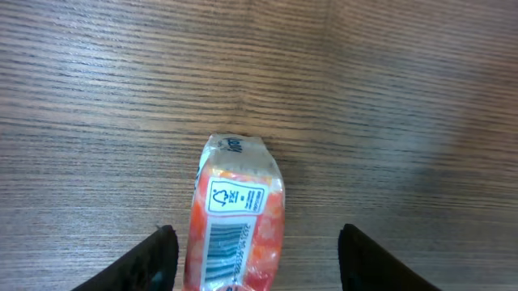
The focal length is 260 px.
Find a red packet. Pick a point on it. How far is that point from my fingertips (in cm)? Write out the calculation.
Where the fingertips would meet: pixel (256, 238), depth ≈ 9.5 cm
Red packet: pixel (236, 231), depth ≈ 9.0 cm
Forward = object depth − fingertip depth = 9.0 − 9.5 = -0.5 cm
Right of the fingertips ≈ -0.7 cm
Down from the fingertips ≈ -0.4 cm
Total distance = √(forward² + right² + down²) = √((-0.5)² + (-0.7)² + (-0.4)²) = 0.9 cm
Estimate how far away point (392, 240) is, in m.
0.160
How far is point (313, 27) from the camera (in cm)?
12.1
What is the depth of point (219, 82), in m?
0.121
